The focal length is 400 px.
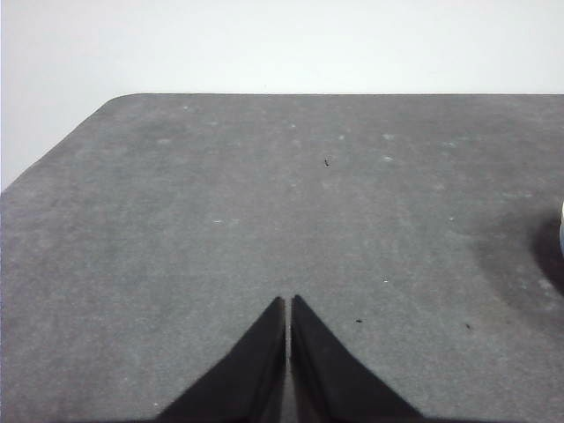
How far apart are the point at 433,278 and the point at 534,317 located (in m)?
0.070

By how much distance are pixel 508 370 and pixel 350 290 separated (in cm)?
10.9

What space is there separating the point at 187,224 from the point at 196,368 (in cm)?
15.6

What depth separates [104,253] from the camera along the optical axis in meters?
0.329

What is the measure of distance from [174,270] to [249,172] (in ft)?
0.566

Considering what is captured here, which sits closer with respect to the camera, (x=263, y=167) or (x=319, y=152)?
(x=263, y=167)

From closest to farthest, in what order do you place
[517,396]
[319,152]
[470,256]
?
[517,396] < [470,256] < [319,152]

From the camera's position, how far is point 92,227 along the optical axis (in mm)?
359

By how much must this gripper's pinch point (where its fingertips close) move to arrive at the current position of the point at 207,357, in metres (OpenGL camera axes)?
(-0.051, -0.060, -0.123)

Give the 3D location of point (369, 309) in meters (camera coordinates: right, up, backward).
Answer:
(0.057, -0.069, -0.281)

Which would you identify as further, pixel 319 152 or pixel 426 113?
pixel 426 113

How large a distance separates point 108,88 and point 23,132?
18.8 centimetres

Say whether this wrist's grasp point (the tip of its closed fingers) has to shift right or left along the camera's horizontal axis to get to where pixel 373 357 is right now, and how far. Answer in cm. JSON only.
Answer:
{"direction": "right", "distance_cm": 5.1}

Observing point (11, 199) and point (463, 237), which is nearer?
point (463, 237)

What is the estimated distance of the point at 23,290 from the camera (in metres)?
0.292

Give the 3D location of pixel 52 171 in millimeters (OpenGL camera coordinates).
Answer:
(-264, 46, -451)

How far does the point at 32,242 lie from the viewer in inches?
13.41

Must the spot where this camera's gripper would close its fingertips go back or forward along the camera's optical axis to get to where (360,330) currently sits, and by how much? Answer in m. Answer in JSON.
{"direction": "forward", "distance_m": 0.142}

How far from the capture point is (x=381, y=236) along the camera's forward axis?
353mm

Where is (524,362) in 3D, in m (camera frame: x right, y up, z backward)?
(0.145, -0.092, -0.246)

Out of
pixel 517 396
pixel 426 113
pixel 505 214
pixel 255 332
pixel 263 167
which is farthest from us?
pixel 426 113

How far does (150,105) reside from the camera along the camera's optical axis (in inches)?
25.49

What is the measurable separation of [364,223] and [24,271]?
11.11 inches

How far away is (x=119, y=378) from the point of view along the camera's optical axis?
0.234 meters

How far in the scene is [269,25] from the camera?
0.646 metres

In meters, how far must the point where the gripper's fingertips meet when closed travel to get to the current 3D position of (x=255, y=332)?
0.027

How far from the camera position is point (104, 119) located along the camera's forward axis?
591mm
